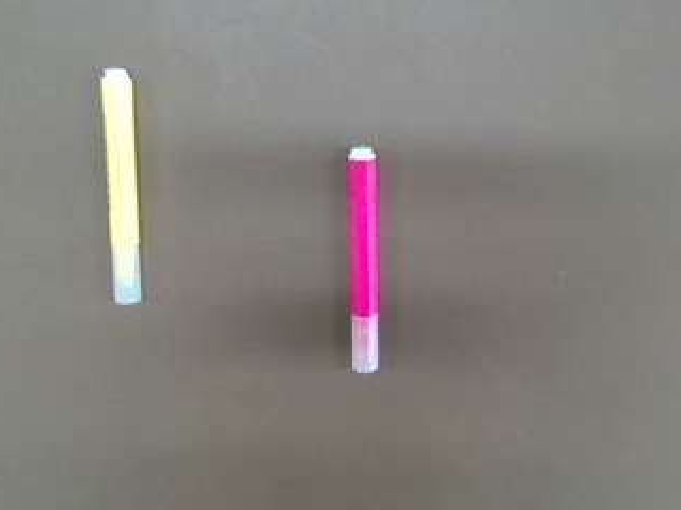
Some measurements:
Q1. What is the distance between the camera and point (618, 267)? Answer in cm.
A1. 48.4 cm.

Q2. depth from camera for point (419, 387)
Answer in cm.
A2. 50.3 cm.

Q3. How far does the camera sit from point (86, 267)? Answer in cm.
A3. 48.5 cm.

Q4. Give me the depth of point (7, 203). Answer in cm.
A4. 47.5 cm.

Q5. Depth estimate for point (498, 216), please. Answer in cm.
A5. 47.7 cm.

